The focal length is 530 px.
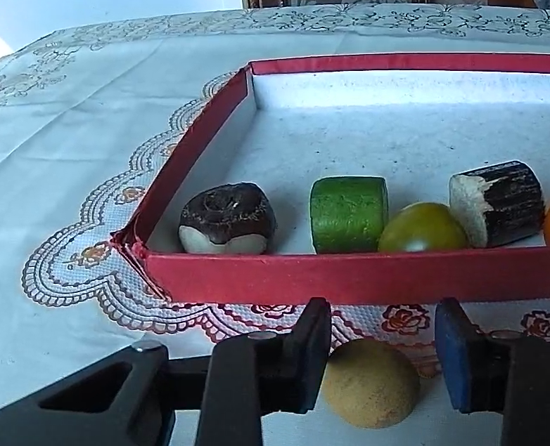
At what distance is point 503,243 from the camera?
20.3 cm

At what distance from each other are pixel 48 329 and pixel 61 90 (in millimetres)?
329

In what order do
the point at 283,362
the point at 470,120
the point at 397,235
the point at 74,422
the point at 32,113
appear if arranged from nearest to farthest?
the point at 74,422 → the point at 283,362 → the point at 397,235 → the point at 470,120 → the point at 32,113

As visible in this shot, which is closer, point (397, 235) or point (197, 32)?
point (397, 235)

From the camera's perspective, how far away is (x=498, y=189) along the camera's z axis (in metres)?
0.195

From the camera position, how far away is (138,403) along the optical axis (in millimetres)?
80

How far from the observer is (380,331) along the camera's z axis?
191mm

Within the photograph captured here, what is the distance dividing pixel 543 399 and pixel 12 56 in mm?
740

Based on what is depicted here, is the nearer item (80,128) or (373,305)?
(373,305)

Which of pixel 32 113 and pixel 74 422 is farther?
pixel 32 113

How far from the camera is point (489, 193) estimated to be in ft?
0.638

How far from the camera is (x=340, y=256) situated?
7.13 inches

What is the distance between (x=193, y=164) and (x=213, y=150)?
0.025 metres

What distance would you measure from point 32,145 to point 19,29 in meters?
0.559

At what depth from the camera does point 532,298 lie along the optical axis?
18.5 centimetres

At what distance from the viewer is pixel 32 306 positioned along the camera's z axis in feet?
0.745

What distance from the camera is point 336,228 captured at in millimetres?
207

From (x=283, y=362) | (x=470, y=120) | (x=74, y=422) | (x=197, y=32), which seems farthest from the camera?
(x=197, y=32)

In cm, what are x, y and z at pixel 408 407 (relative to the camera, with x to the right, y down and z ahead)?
(3.9, 5.8, 15.2)

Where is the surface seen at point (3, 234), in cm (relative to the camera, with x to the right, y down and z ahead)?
(-16.1, 0.9, 28.0)

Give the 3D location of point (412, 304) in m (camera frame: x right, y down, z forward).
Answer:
(0.052, 0.032, 0.196)

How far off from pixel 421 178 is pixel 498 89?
108mm

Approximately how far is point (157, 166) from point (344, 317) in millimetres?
170
